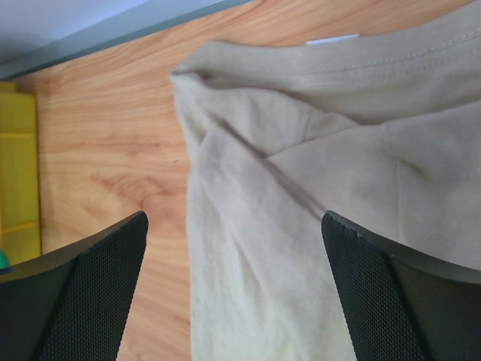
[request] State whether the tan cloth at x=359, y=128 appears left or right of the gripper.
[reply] Right.
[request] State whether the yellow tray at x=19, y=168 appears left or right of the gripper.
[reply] Left.
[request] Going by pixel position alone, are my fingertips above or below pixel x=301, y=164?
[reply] Below.
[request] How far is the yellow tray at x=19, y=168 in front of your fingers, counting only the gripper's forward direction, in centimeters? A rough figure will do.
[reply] 17 centimeters.
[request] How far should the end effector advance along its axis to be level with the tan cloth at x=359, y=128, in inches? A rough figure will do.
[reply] 2 inches.
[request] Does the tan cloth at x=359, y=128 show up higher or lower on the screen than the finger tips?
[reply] Higher.
